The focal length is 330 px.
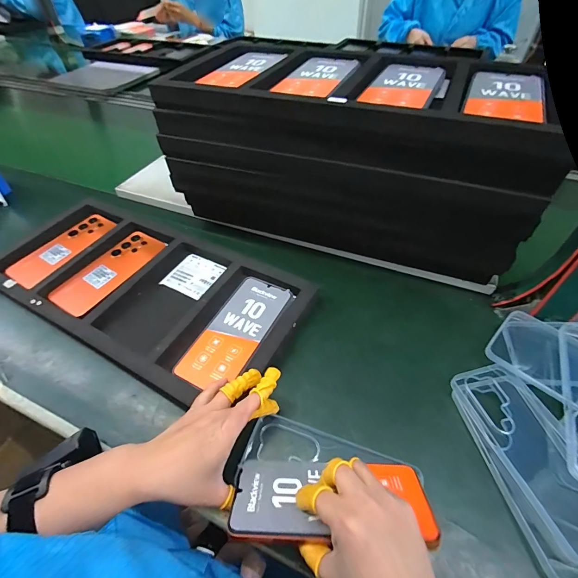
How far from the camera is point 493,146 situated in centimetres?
31.7

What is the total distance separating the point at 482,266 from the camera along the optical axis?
42.4 cm

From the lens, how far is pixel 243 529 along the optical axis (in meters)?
0.265

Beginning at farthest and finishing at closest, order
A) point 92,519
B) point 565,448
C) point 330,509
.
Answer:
point 565,448
point 92,519
point 330,509

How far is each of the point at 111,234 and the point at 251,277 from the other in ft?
0.876

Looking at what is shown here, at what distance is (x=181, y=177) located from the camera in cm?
50.2

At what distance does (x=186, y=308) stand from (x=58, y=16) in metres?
2.325

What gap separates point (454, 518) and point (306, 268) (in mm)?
345

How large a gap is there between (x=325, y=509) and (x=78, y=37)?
2078mm

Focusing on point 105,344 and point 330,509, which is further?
point 105,344

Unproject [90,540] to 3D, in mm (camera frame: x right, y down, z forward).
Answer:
(-137, 173, 227)

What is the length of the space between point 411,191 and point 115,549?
1.396ft

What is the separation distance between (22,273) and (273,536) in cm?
52.9

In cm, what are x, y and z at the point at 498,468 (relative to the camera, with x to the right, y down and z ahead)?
(20.8, 17.8, 32.8)

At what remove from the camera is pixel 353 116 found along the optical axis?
0.345 meters

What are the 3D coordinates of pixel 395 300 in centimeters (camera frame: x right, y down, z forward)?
(15.2, 1.6, 46.9)

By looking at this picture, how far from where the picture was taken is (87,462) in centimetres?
29.9

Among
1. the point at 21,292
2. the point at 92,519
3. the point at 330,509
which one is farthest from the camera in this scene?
the point at 21,292

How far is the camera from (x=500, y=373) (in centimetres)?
38.2

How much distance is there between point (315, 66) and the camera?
0.471 meters

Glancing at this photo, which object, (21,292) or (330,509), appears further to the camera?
(21,292)

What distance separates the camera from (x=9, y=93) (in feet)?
3.917

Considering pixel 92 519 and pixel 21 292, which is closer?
pixel 92 519
